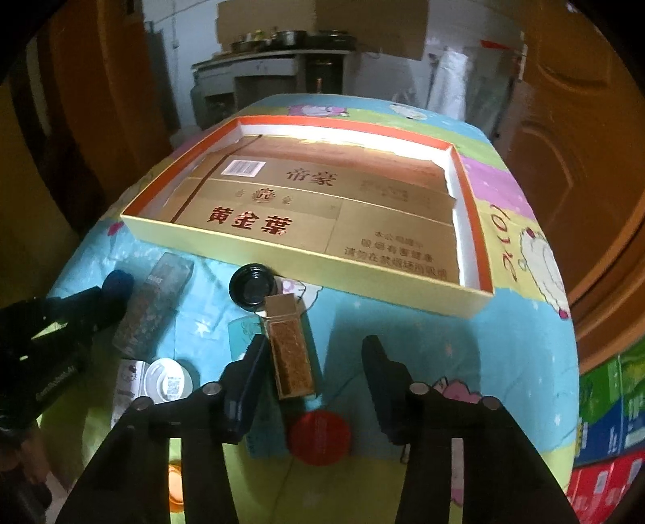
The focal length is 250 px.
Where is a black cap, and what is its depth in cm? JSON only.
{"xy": [252, 282], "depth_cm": 15.1}
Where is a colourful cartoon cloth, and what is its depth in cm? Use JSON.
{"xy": [514, 353], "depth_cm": 12.9}
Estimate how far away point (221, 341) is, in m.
0.141
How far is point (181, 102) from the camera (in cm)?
192.5
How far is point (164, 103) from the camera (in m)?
1.820
